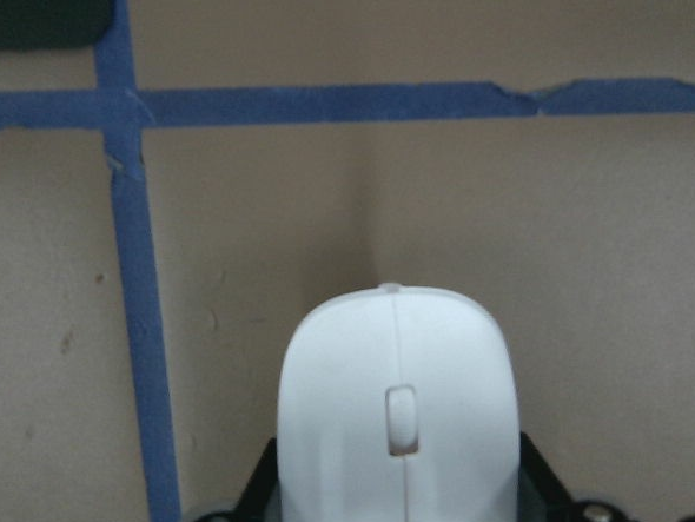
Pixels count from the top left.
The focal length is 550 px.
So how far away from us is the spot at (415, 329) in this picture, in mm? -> roughly 140 mm
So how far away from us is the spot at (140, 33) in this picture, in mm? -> roughly 168 mm
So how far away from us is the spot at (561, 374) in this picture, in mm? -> roughly 193 mm
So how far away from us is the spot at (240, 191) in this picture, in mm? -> roughly 176 mm
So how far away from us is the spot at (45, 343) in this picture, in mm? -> roughly 182 mm
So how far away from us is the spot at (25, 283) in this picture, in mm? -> roughly 179 mm
